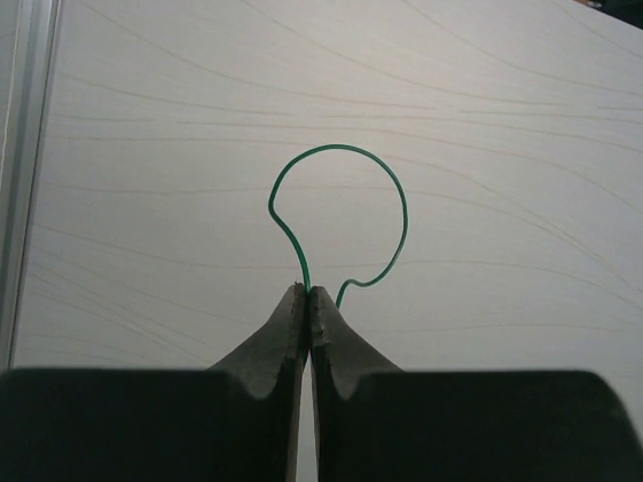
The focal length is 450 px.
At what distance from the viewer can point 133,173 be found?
1.866 feet

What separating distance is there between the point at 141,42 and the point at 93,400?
22.81 inches

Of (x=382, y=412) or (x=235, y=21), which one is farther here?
(x=235, y=21)

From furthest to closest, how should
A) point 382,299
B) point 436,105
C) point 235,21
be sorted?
point 382,299 → point 436,105 → point 235,21

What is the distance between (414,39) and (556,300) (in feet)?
1.435

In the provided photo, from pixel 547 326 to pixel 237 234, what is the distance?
493 mm

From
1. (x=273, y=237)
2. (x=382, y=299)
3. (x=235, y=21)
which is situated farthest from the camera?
(x=382, y=299)

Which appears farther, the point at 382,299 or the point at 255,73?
the point at 382,299

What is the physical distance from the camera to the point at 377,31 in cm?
53.1

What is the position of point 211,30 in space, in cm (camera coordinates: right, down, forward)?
(-13.0, -24.8, 52.0)

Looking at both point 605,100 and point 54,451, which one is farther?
point 605,100

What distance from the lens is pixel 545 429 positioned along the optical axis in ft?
0.106

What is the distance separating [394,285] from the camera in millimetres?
651

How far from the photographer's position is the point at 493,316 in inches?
26.93

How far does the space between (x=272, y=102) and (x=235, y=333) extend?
0.334 meters

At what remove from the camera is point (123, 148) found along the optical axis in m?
0.558

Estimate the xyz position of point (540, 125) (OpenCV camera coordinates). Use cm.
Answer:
(28.4, -15.1, 58.6)

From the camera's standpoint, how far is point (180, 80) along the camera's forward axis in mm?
536

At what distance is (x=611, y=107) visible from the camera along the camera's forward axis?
587 millimetres

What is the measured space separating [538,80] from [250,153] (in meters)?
0.375

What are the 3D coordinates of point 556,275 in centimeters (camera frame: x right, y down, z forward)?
(34.6, 5.1, 66.8)

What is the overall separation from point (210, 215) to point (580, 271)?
0.543 m

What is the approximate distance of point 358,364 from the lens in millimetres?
83
